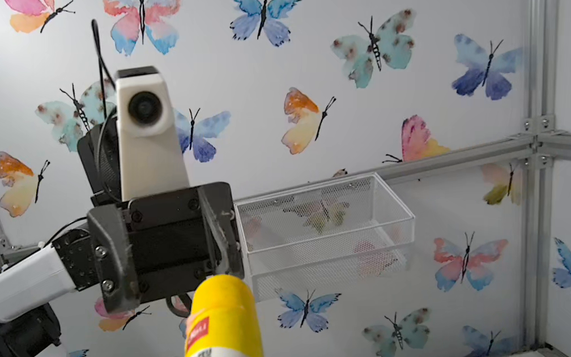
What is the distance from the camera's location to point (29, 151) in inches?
25.16

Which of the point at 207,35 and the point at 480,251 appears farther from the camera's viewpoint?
the point at 480,251

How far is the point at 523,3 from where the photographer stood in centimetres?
79.3

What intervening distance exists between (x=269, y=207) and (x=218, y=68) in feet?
0.85

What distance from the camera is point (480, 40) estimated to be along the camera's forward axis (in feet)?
2.60

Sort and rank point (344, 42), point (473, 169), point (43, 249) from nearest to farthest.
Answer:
point (43, 249) < point (344, 42) < point (473, 169)

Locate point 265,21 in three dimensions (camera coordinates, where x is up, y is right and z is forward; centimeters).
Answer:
(26.0, -4.4, 73.1)

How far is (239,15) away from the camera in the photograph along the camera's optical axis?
0.72 meters

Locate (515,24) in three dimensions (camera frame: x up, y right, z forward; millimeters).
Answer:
(244, 392, 797)

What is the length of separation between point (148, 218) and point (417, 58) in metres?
0.67

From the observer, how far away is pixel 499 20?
0.79 meters

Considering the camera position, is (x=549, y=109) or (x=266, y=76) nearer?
(x=266, y=76)

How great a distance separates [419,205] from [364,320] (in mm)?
253

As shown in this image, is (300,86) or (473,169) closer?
(300,86)

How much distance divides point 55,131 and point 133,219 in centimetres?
54.4

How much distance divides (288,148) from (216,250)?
536 mm

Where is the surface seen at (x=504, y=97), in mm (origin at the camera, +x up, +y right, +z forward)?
(130, 390, 814)

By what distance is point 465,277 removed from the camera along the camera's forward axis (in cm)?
86.6

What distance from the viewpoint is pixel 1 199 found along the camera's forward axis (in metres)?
0.63

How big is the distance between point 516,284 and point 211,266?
83.9cm

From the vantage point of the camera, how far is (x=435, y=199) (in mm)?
828

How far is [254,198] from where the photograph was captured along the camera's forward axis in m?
0.73

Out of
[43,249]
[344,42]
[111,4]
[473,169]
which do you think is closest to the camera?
[43,249]
